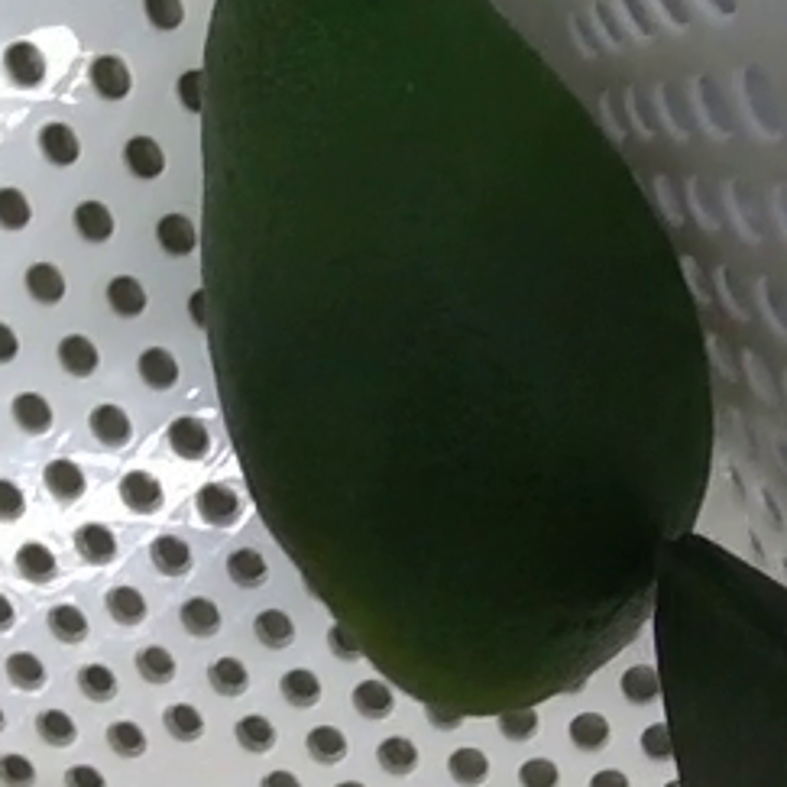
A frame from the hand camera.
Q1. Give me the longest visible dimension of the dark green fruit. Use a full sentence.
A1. Measured along its longest side, the dark green fruit is about 3.5 inches.

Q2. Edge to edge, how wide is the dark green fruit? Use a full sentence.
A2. The physical width of the dark green fruit comes out to 2.1 inches.

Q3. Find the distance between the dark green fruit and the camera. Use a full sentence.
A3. The photo places the dark green fruit at a depth of 5.3 inches.

